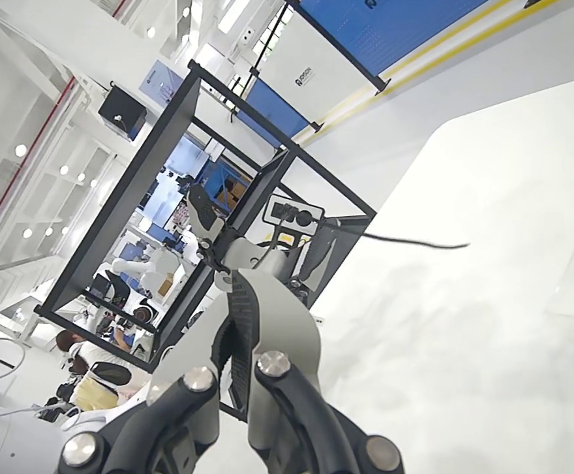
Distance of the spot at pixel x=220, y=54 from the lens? Somewhere near 4591 mm.
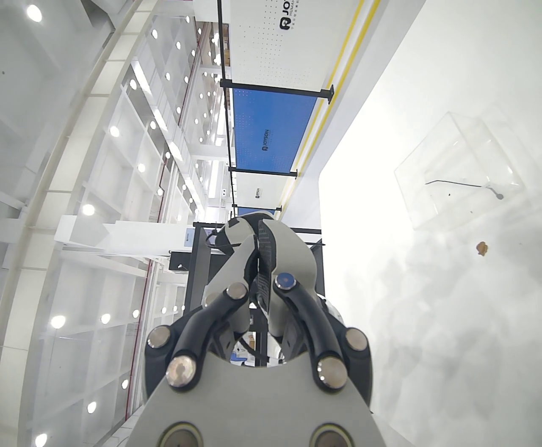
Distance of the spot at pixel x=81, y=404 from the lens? Somewhere near 2619 mm.
